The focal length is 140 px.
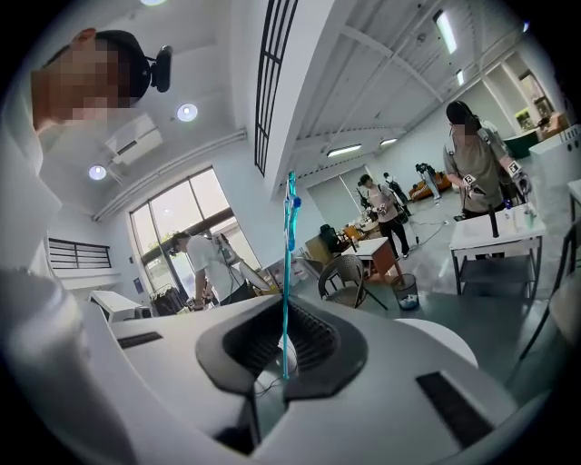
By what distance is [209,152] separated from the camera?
385.1 cm

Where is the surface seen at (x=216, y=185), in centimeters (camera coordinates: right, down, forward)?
(-241.0, -142.8, 416.3)

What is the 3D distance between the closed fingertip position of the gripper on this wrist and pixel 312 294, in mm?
2805

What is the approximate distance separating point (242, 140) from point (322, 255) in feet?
15.70

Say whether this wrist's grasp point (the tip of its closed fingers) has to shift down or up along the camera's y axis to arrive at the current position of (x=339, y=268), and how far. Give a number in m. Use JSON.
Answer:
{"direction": "down", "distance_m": 0.362}

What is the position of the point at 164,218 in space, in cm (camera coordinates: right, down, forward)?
(-412.5, -33.2, 363.7)

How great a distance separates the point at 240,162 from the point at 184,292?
14.933 ft

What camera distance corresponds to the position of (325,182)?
473.5 centimetres

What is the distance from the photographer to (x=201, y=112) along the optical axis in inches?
97.83

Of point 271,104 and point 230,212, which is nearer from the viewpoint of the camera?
point 271,104

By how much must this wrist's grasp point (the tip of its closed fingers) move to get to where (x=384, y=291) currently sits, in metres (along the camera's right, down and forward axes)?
(1.110, 0.680, 1.198)

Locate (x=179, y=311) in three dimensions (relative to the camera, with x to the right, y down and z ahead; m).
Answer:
(-3.124, 2.392, 2.927)

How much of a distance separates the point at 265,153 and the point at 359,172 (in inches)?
157.39

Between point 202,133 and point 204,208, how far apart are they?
2.30 meters

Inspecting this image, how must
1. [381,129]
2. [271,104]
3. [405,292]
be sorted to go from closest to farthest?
1. [405,292]
2. [271,104]
3. [381,129]

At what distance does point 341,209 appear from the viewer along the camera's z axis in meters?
4.63

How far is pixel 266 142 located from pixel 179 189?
3477 millimetres

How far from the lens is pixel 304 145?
2.40 meters

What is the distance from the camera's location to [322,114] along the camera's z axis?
6.285 feet

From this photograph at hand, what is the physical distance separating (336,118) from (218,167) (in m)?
3.78

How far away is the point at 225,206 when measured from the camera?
13.466 feet

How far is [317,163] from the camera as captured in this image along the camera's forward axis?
386.4 cm

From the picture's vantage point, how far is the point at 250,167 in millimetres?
4222

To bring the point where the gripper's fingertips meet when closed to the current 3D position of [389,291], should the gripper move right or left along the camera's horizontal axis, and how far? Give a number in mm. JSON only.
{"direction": "right", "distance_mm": 1147}

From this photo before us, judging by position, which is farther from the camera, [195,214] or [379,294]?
[195,214]

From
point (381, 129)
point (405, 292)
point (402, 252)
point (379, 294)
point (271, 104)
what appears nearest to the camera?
point (405, 292)
